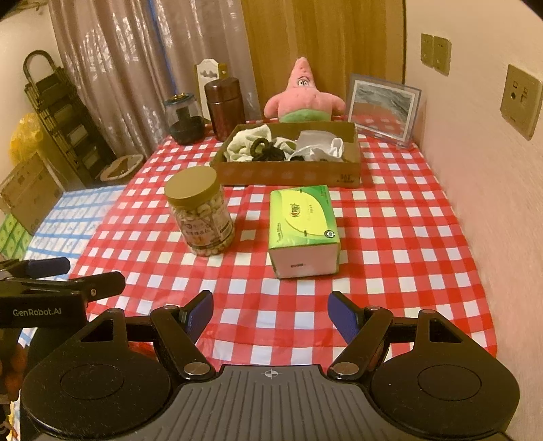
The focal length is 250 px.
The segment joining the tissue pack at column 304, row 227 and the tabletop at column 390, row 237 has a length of 7.2 inches.
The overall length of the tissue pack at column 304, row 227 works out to 5.7 inches.
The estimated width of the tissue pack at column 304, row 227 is 3.8 inches.
